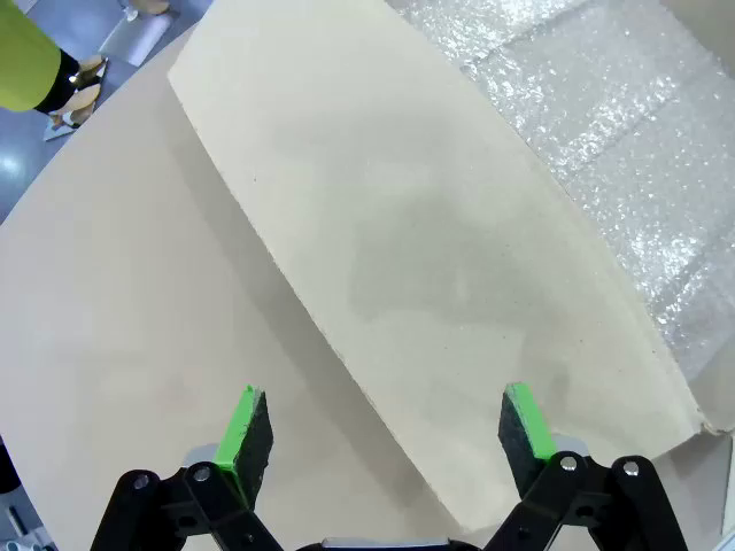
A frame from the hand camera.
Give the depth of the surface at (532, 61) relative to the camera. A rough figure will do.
9 inches
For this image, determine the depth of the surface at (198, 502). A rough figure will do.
3 inches
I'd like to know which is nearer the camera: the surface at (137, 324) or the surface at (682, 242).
The surface at (682, 242)
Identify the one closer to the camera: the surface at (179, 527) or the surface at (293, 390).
The surface at (179, 527)
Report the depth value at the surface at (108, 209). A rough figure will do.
11 inches
